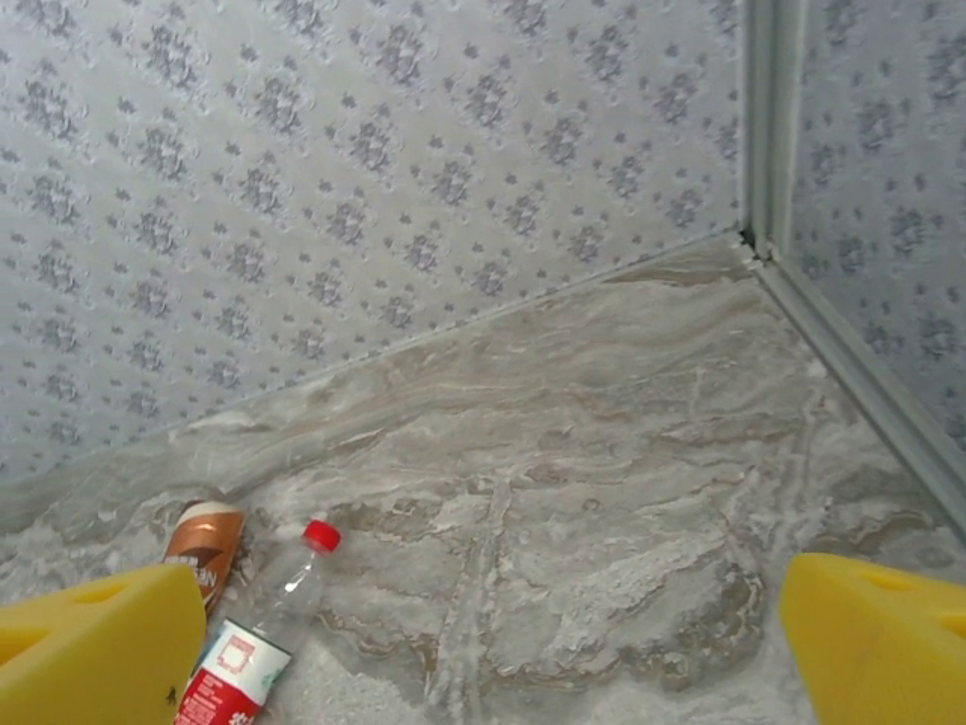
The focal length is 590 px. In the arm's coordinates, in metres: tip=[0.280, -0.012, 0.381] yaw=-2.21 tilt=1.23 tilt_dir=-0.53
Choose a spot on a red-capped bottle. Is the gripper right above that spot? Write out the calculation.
Red-capped bottle: pixel (249, 641)
Going straight down, the gripper lands: below the image
Error right in the image ≈ -0.293 m
Error up in the image ≈ 0.123 m
Image right, in the arm's axes = (cos(yaw), sin(yaw)) = (cos(-2.21), sin(-2.21)) = (-0.597, -0.803)
Image up, in the arm's axes = (-sin(yaw), cos(yaw)) = (0.803, -0.597)
Move = error right * image right + error up * image up = -0.293 * (-0.597, -0.803) + 0.123 * (0.803, -0.597) = (0.274, 0.162) m
Goal = tip + move = (0.280, -0.012) + (0.274, 0.162) = (0.554, 0.150) m
Length of the move = sqrt(0.274^2 + 0.162^2) = 0.318 m
Lined up (within 0.02 m)? 0.318 >= 0.02, so no
